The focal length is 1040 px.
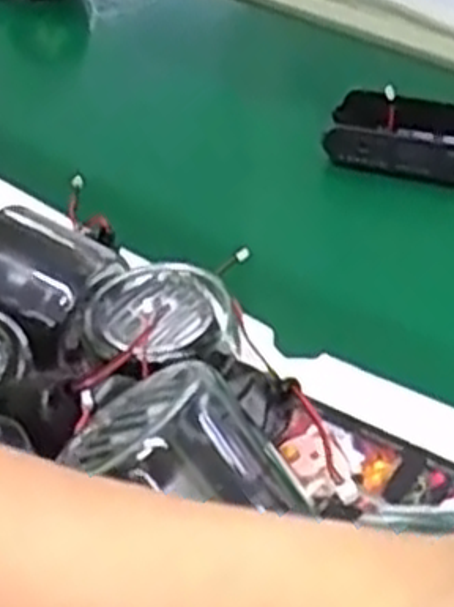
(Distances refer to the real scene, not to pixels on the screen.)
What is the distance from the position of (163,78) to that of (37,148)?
0.367ft

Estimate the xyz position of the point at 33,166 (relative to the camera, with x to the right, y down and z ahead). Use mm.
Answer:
(-147, -104, 783)

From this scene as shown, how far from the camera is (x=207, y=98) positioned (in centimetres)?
82.3

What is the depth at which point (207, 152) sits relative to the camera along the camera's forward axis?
0.857 metres

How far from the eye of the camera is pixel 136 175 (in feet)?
2.761

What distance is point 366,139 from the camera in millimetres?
538

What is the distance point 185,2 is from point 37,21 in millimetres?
114

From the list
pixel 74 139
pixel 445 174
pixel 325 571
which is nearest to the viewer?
pixel 325 571

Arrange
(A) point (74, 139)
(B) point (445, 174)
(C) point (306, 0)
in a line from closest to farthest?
1. (B) point (445, 174)
2. (C) point (306, 0)
3. (A) point (74, 139)

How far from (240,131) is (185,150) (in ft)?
0.163

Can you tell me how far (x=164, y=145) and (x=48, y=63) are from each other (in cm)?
14.1

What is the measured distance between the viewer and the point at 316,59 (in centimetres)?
83.0

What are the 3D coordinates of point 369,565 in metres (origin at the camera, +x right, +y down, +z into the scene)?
(0.021, 0.038, 0.158)

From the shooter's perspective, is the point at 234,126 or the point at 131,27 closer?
the point at 131,27

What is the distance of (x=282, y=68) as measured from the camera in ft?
2.737

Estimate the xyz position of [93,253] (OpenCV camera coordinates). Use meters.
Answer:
(-0.054, -0.021, 0.420)

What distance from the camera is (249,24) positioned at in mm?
793

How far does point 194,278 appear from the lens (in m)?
0.395

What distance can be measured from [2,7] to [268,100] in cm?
23.7

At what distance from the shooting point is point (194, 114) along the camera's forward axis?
2.720 ft

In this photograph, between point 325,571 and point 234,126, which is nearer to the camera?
point 325,571

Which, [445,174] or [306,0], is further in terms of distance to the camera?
[306,0]

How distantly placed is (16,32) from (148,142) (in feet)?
0.505
